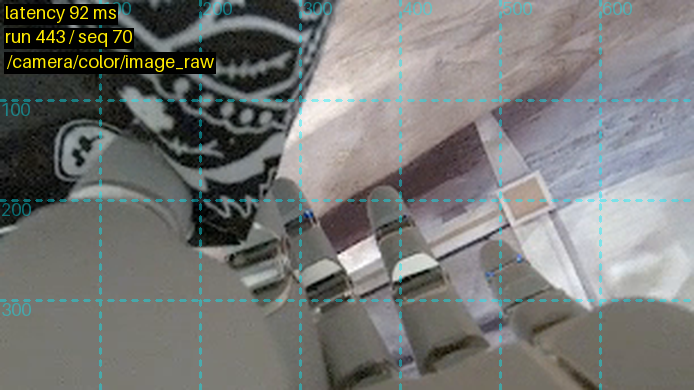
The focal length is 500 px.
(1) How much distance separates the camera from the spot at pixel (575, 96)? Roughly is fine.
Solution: 35 cm.
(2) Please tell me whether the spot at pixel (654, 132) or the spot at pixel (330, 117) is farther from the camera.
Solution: The spot at pixel (330, 117).
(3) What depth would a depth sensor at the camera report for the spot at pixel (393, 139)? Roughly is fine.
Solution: 38 cm.
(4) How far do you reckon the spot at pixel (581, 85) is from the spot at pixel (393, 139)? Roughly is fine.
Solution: 12 cm.
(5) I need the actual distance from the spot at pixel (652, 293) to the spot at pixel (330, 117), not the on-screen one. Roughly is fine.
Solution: 24 cm.
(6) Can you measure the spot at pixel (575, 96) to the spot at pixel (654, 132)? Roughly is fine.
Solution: 5 cm.
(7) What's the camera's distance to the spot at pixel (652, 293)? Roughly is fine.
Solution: 32 cm.
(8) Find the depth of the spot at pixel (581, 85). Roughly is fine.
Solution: 35 cm.
